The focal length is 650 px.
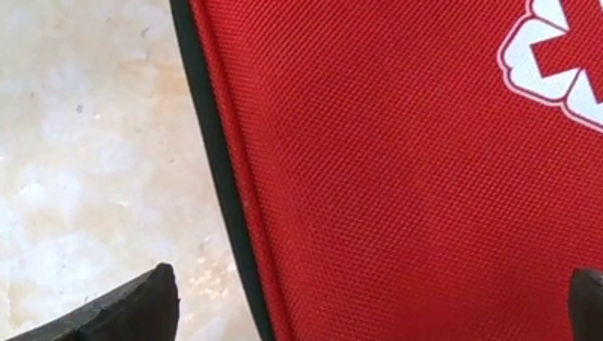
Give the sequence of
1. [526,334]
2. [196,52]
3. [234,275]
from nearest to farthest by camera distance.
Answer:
[526,334] → [196,52] → [234,275]

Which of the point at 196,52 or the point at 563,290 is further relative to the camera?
the point at 196,52

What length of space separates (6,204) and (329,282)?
0.588ft

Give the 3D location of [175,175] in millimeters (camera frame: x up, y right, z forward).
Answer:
(-3, -56, 306)

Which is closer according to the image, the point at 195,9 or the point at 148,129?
the point at 195,9

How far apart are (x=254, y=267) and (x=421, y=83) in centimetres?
7.9

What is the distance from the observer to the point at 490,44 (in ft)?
0.688

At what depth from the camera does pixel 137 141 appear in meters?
0.310

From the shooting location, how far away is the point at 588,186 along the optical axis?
198mm

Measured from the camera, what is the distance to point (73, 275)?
30.1 cm

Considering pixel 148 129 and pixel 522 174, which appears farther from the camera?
pixel 148 129

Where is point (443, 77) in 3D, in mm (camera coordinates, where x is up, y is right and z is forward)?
(30, 47, 209)

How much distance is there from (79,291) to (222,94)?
0.137m

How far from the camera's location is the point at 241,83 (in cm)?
21.2

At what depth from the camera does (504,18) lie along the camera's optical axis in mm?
211

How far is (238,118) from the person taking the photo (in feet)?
0.690

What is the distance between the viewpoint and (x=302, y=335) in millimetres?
193

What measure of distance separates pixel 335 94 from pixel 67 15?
172mm

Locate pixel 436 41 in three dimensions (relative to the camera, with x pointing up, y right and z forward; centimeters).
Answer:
(4.2, 4.4, 21.1)

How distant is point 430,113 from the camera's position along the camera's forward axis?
20.7 cm

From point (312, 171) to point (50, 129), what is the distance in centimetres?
16.1

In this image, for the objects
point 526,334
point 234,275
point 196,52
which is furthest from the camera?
point 234,275
